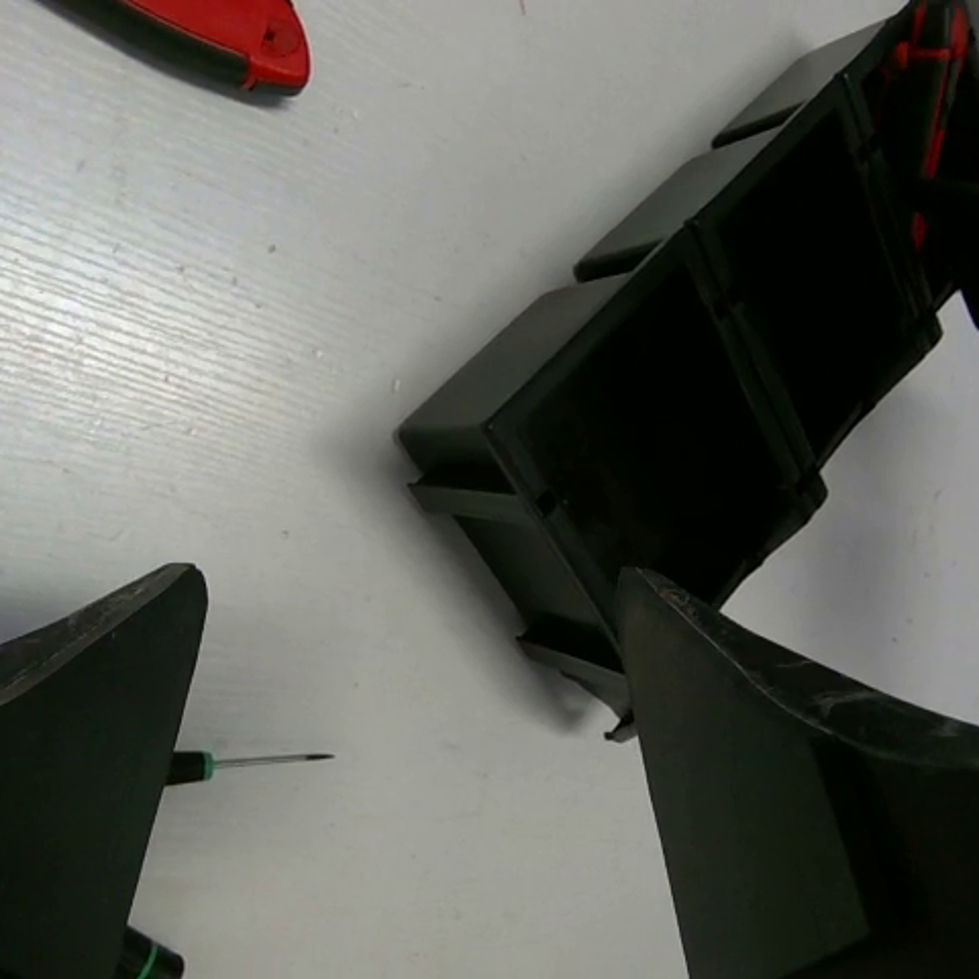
To place a caption next to the thin green-and-black screwdriver located at (x=190, y=765) inside the gap between the thin green-and-black screwdriver located at (x=190, y=765) and the gripper, should it sit to the left or right of the thin green-and-black screwdriver located at (x=190, y=765)? Format: JSON
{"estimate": "right"}
If the thin green-and-black screwdriver located at (x=190, y=765) slid straight away from the gripper, which way would it move across this image, left or right? Format: JSON
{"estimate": "left"}
